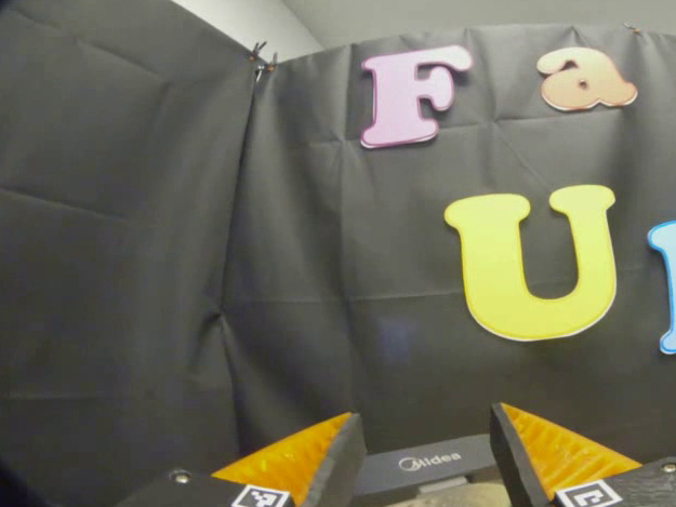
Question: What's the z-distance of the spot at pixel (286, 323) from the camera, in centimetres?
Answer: 75.7 cm

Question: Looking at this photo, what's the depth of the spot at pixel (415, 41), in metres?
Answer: 0.898 m

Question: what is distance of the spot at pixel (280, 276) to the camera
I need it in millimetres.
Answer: 791 mm

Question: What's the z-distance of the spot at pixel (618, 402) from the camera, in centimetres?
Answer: 45.0 cm

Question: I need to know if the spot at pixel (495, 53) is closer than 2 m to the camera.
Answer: yes

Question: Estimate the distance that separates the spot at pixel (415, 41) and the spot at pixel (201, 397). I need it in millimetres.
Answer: 1276 mm

